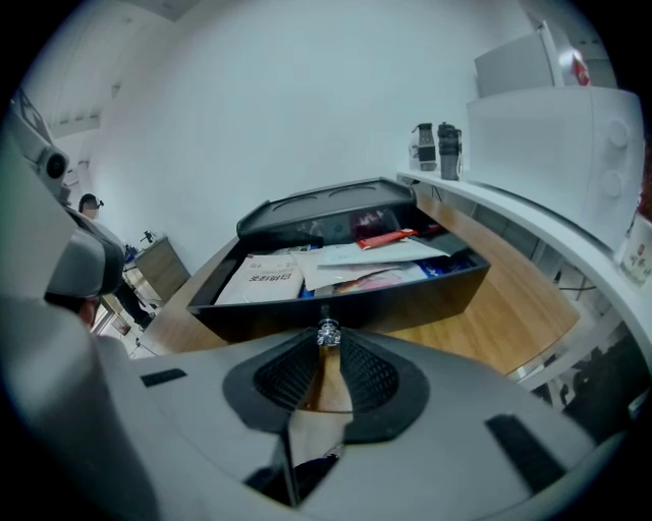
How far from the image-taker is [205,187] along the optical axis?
958 millimetres

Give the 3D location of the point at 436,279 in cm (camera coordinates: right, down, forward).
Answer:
(8.3, 1.8, 10.3)

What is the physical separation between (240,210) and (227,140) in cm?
49.5

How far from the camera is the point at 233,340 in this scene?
13.5 centimetres

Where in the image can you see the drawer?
(408, 296)

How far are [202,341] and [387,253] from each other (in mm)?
230

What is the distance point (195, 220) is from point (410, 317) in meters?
1.641

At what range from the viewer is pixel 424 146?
60.7cm

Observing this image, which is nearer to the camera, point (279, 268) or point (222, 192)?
point (279, 268)

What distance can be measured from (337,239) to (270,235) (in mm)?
91

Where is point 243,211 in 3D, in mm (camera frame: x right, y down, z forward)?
(-615, -333, 1050)

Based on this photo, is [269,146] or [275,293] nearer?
[275,293]

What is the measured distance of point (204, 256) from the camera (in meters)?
1.340

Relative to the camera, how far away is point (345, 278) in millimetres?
135

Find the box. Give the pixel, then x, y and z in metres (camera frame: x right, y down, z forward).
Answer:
[326, 211], at (0.000, -0.057, 0.194)

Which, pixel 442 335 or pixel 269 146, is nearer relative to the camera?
pixel 442 335

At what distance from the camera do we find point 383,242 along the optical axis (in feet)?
0.521

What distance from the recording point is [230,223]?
1.112 m

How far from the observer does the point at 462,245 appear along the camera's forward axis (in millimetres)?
119
